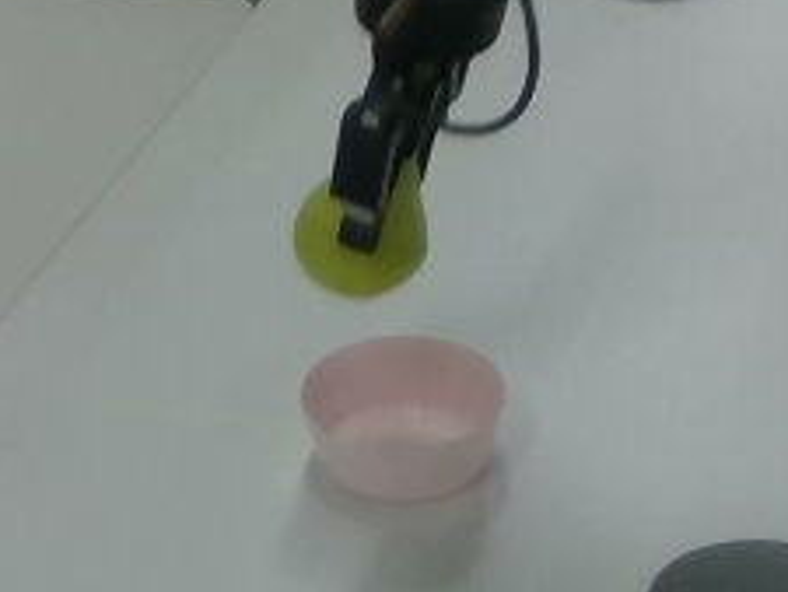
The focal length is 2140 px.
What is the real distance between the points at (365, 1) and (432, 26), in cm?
3.8
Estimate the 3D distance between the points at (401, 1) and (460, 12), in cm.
2.9
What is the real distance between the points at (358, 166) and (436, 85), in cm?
5.8
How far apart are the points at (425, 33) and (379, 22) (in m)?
0.02
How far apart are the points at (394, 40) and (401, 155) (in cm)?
6.7
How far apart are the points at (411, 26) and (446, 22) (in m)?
0.02
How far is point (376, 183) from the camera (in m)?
1.06
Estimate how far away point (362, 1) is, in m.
1.04
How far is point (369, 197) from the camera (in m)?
1.07
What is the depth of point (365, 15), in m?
1.04
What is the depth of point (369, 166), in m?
1.05
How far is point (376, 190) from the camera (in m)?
1.06
